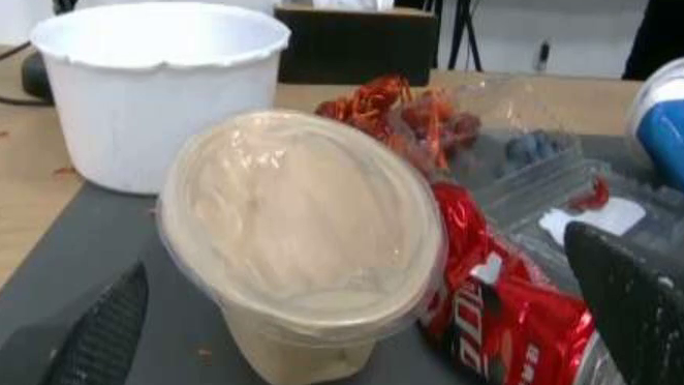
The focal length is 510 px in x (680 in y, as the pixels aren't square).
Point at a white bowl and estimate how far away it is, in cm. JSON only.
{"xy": [147, 72], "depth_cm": 36.7}
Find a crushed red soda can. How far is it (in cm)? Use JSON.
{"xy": [495, 319], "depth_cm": 25.0}
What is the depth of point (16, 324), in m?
0.29
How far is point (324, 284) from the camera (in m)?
0.25
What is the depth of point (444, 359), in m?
0.28
